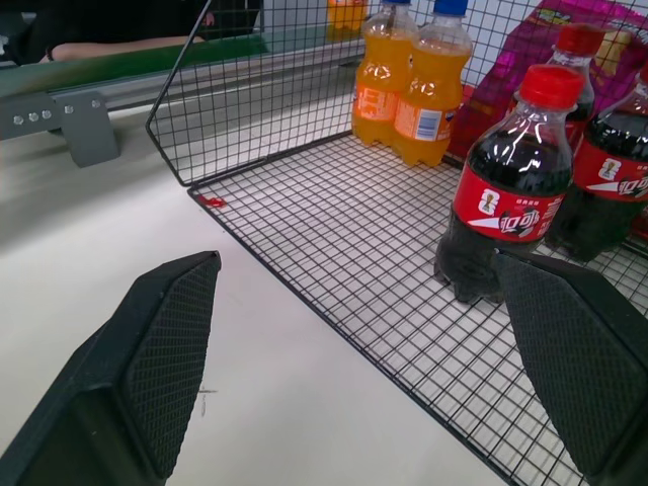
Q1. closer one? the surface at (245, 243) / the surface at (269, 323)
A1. Of the surface at (269, 323) and the surface at (245, 243), the one nearer the lens is the surface at (269, 323).

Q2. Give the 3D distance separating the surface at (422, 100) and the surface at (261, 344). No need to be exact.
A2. distance from the surface at (422, 100) to the surface at (261, 344) is roughly 11 inches

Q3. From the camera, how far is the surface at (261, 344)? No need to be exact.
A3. The distance from the camera to the surface at (261, 344) comes out to 10 inches.

